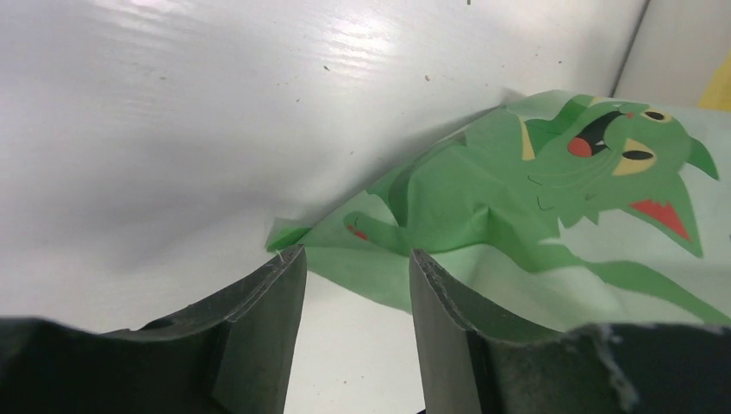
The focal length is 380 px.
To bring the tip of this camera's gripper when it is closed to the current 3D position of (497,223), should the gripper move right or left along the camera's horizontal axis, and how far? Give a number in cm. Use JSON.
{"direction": "right", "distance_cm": 5.9}

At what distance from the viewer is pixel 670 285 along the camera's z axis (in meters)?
0.146

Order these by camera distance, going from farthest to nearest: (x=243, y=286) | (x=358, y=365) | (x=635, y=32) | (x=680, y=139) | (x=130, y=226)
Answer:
(x=635, y=32), (x=358, y=365), (x=680, y=139), (x=130, y=226), (x=243, y=286)

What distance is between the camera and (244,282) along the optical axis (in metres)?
0.102

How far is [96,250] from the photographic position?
14.2cm

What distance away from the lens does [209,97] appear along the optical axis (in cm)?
14.6

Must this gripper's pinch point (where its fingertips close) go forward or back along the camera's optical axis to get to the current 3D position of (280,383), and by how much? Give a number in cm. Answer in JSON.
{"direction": "back", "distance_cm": 3.9}

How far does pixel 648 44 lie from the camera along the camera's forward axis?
1.085 ft

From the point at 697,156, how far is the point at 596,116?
5.0cm

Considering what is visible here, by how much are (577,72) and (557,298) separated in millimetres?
241

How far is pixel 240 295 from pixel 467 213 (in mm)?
105

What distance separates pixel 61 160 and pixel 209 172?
0.159 feet

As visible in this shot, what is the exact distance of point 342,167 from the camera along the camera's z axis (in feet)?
0.649

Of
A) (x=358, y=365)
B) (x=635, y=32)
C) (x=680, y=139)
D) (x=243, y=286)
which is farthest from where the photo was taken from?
(x=635, y=32)

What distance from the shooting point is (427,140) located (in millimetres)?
228

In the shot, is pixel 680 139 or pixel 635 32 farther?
pixel 635 32

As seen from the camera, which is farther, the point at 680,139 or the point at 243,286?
the point at 680,139

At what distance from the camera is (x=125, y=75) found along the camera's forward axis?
0.127 meters

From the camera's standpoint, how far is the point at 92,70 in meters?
0.121

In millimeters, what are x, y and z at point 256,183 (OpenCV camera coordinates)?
(-52, -13, 171)

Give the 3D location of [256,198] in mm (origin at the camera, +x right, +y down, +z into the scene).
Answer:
(-53, -6, 174)

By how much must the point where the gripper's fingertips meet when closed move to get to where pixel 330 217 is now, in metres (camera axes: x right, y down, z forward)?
(-0.016, -0.013, 0.042)

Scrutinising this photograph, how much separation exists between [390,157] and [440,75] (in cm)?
5.6

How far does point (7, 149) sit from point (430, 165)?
0.160 m

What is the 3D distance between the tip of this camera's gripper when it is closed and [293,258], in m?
0.032

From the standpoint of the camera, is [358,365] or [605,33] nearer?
[358,365]

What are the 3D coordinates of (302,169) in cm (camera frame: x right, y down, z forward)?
(-3.3, -2.0, 18.3)
